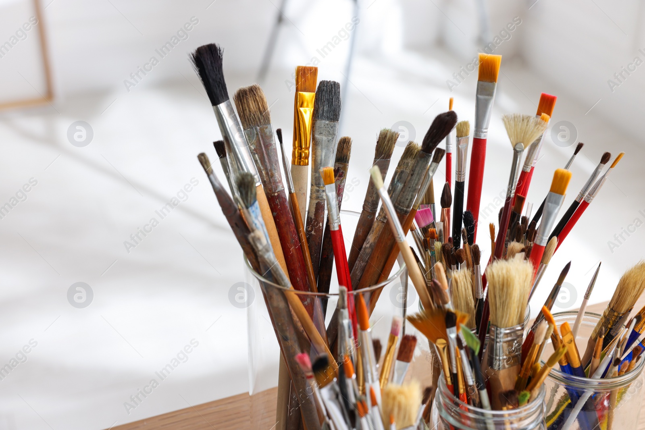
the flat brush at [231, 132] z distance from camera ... 65.7 cm.
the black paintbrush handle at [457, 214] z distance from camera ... 70.8 cm.
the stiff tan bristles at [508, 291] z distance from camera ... 60.5 cm.
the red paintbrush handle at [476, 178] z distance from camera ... 70.3 cm.
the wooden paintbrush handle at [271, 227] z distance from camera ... 65.0 cm.
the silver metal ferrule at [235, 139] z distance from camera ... 66.1 cm.
